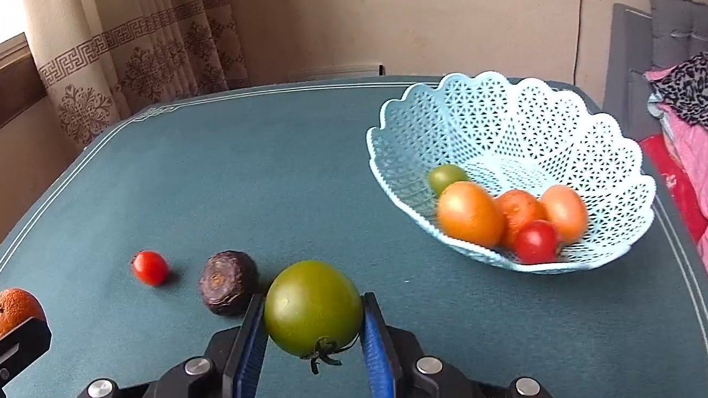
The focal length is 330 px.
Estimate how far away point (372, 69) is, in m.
1.31
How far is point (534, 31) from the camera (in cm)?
101.0
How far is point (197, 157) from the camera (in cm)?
36.1
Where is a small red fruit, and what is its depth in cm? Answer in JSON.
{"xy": [150, 267], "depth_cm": 22.1}
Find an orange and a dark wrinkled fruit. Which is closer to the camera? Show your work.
Orange: pixel (467, 214), depth ≈ 17.0 cm
Dark wrinkled fruit: pixel (231, 280), depth ≈ 19.5 cm
Depths: 17.0 < 19.5
Closer to the camera: orange
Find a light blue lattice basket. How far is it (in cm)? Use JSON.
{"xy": [530, 136], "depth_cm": 25.2}
